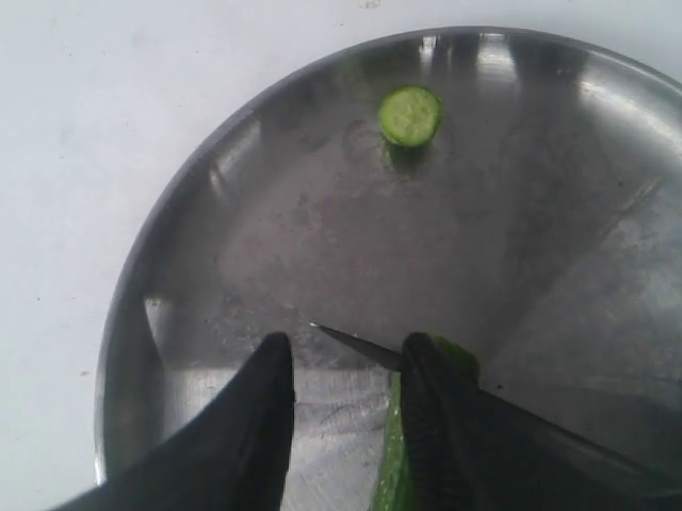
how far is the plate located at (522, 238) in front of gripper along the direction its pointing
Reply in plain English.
The forward distance from the fingertips along the tool axis to the plate located at (522, 238) is 8.1 centimetres.
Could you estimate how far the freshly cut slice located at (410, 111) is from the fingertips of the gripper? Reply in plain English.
The gap between the jaw tips and the freshly cut slice located at (410, 111) is about 10.8 centimetres.
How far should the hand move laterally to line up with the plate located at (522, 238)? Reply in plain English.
The side-to-side move that centers the gripper on the plate located at (522, 238) is 6.7 centimetres to the right.
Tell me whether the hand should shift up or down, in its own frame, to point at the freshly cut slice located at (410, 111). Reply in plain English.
In the end effector's frame, pointing straight at the freshly cut slice located at (410, 111) requires the gripper to move up.
